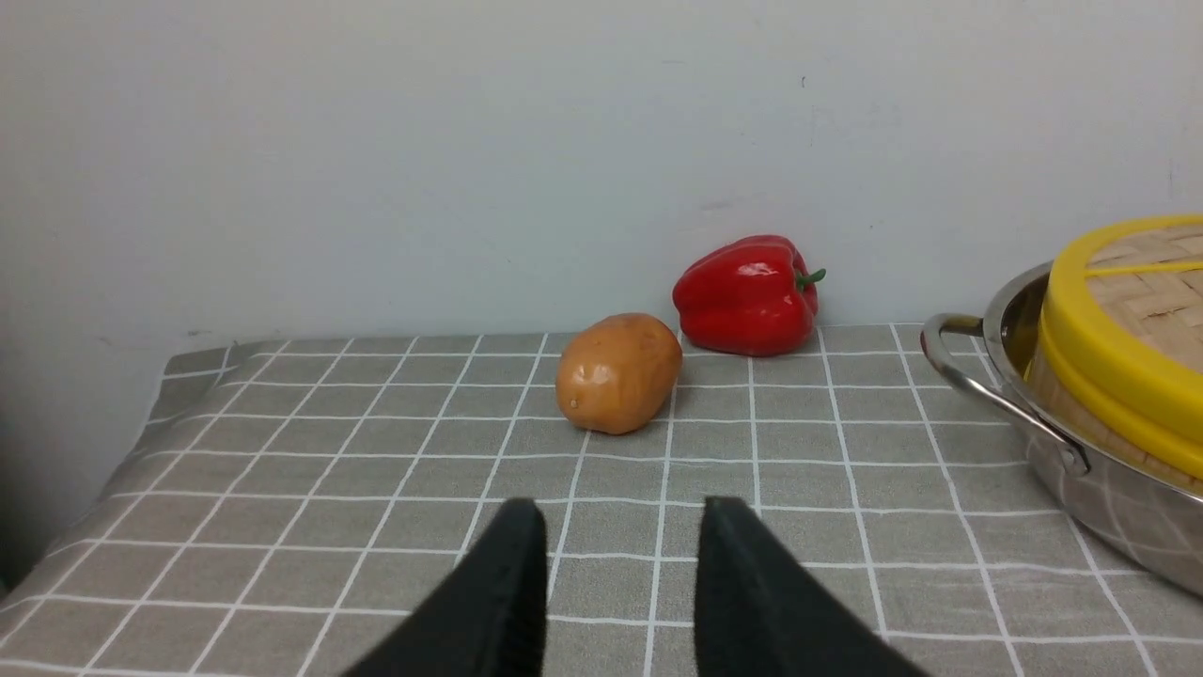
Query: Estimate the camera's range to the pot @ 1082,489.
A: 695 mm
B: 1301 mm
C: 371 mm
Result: C
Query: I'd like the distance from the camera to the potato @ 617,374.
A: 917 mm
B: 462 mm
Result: B
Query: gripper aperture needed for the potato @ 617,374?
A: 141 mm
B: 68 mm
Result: B
